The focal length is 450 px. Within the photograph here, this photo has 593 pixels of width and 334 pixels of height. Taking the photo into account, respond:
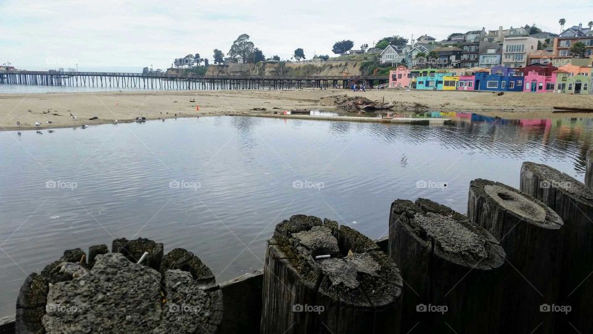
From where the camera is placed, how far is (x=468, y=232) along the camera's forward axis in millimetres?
3098

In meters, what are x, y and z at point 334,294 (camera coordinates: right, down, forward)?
(0.20, 0.66, 2.34)

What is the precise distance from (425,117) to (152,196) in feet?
115

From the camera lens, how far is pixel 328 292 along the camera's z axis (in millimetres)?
2344

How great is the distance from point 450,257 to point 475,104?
6014 cm

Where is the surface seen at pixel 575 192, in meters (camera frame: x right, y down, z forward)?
(2.43, 0.22, 3.92)

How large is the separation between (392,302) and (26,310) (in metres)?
1.79

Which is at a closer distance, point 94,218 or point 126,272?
point 126,272

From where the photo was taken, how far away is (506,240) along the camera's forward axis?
3.25 meters

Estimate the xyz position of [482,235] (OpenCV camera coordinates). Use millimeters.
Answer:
(1264, 468, 3057)

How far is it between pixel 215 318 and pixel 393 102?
55016 millimetres

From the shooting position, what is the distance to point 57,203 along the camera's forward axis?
11109mm

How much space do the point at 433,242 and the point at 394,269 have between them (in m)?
0.42

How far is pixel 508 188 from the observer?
4078mm

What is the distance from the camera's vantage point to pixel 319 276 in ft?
7.91

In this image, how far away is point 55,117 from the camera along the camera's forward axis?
28156 millimetres

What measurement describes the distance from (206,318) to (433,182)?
1349 centimetres

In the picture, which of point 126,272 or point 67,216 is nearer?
point 126,272

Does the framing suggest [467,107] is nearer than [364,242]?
No

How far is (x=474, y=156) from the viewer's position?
20562mm

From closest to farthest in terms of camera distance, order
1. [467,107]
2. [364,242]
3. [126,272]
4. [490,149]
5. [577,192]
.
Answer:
[126,272], [364,242], [577,192], [490,149], [467,107]

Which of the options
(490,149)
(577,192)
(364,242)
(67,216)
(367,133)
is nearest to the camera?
(364,242)

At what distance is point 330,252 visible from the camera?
284cm
